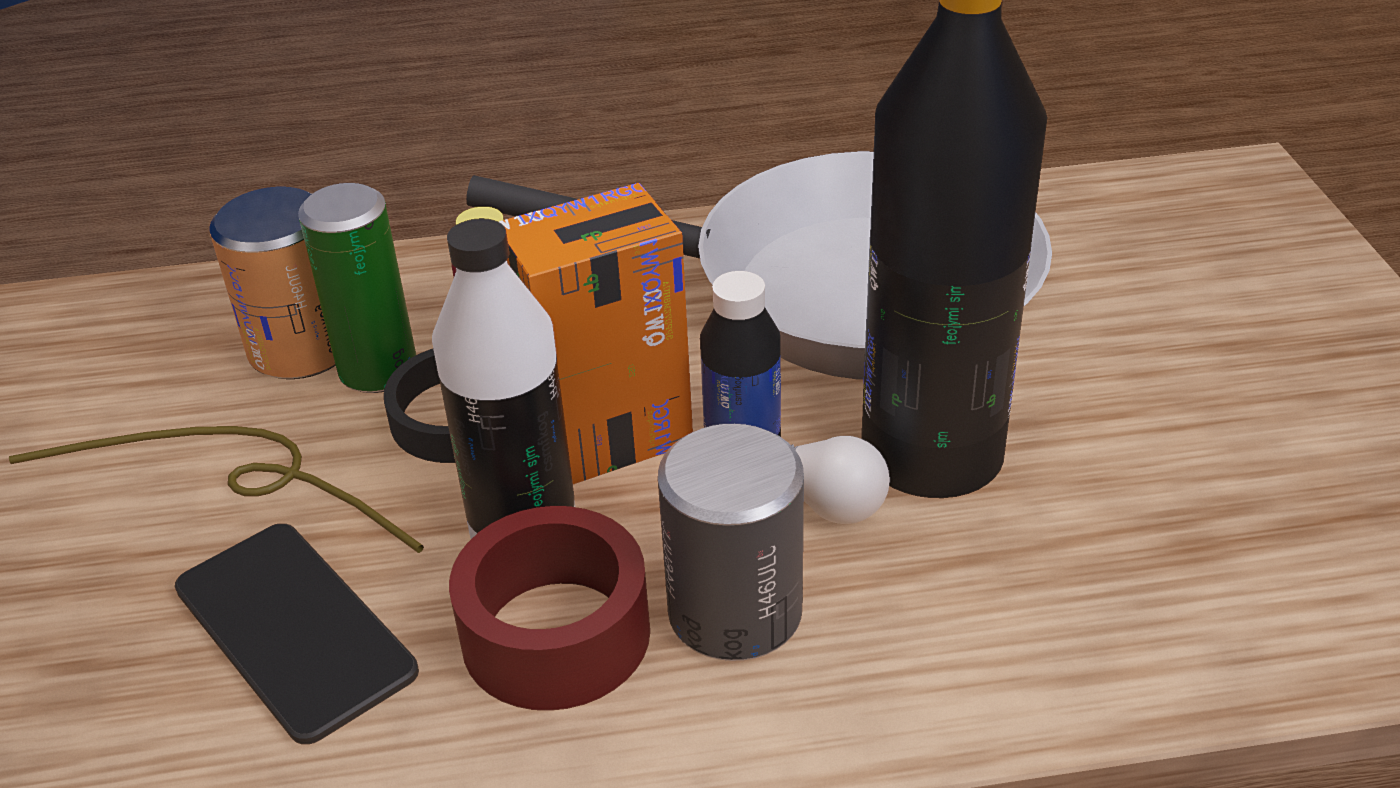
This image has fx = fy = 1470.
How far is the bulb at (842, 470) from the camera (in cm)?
82.8
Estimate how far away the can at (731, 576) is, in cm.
78.5
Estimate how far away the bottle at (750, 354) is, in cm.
86.4
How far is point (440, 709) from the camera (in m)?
0.768
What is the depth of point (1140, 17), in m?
2.740
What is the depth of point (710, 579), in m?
0.743
